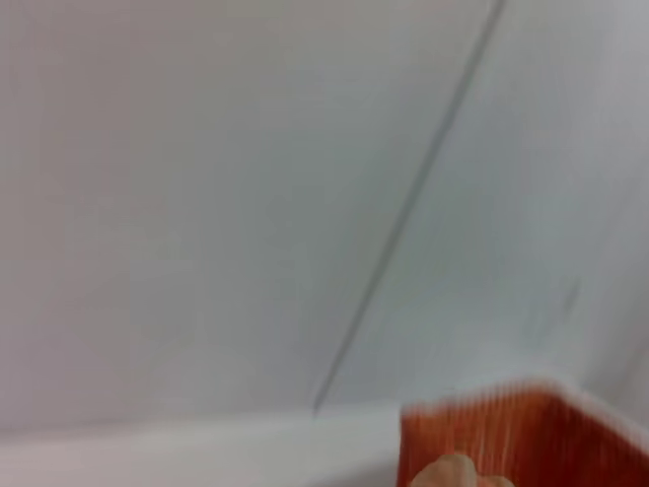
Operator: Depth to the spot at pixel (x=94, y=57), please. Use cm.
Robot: 29.2 centimetres.
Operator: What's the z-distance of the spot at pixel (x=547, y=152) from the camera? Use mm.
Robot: 591 millimetres.
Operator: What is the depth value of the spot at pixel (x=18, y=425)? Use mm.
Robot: 392 millimetres.
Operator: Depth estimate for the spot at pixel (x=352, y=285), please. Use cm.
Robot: 52.5 centimetres.
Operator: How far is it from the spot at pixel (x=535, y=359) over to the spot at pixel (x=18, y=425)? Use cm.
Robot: 64.9 centimetres.
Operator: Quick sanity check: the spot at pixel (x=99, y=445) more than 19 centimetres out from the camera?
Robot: Yes.
